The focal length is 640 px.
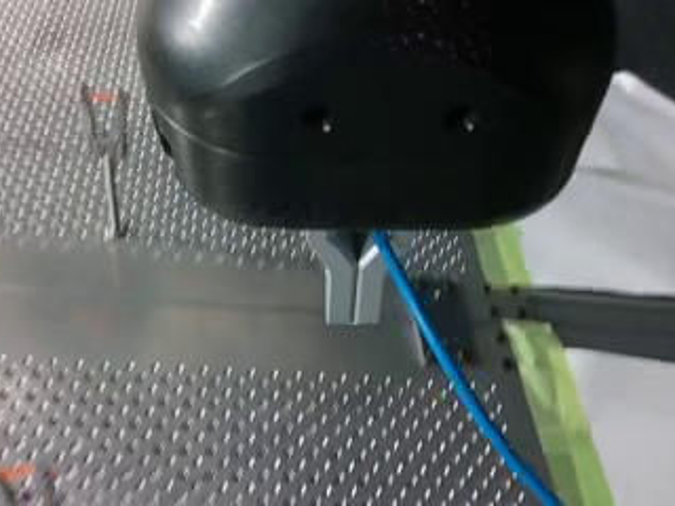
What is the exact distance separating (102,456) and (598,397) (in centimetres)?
44.3

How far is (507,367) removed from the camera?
0.61m

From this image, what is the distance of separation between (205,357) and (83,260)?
0.15 m

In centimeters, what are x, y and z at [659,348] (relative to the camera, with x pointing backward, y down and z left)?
(-66.6, 9.8, -32.5)

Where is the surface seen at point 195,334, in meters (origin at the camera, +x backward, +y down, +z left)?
(-0.557, 0.072, 0.125)

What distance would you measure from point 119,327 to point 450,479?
30.4cm

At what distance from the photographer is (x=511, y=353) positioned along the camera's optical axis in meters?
0.62

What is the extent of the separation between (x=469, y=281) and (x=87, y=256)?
14.83 inches

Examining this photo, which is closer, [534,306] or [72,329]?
[72,329]

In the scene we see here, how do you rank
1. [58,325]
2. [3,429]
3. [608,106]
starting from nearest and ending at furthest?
[3,429] < [58,325] < [608,106]

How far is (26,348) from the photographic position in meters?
0.51

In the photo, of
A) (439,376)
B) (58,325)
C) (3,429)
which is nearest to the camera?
(3,429)

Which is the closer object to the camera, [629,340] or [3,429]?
[3,429]

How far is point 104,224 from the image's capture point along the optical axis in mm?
611

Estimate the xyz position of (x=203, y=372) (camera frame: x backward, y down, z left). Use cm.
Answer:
(-53.6, 10.1, 11.4)

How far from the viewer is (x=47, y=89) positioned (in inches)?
28.16

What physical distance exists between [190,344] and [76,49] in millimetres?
438

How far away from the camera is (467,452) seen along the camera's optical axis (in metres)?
0.54

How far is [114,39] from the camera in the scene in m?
0.80

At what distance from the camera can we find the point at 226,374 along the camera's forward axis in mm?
538

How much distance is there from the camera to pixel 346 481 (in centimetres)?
49.6

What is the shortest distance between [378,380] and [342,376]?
32 millimetres

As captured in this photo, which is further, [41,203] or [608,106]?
[608,106]
